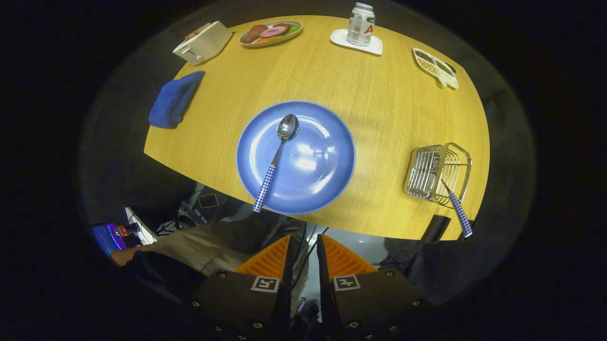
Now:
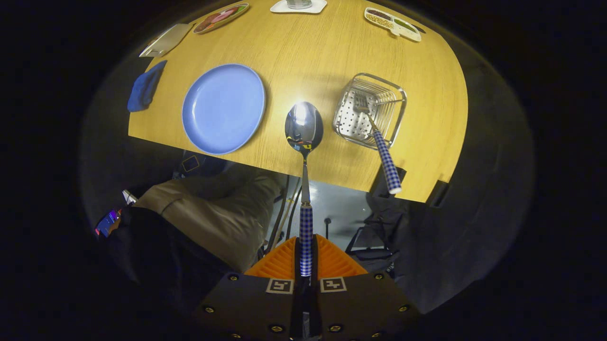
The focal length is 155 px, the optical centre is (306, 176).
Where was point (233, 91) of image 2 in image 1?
[306, 135]
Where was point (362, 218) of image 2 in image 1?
[378, 261]
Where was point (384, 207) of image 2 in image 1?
[400, 249]
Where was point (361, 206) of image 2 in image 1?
[378, 250]
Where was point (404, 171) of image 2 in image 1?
[448, 219]
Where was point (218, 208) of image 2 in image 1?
hidden
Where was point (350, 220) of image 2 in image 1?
hidden
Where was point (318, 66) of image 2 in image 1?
[393, 123]
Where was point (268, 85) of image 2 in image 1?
[346, 136]
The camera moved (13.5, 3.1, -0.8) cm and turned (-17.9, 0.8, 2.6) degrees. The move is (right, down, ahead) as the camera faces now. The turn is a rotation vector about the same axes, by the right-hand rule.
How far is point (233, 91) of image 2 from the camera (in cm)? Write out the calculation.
Match in image 1: (306, 135)
Lens distortion: too large to triangulate
Estimated depth ≈ 23.6 cm
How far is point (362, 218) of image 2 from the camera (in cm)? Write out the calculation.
Match in image 1: (378, 261)
Lens distortion: too large to triangulate
Estimated depth ≈ 123.8 cm
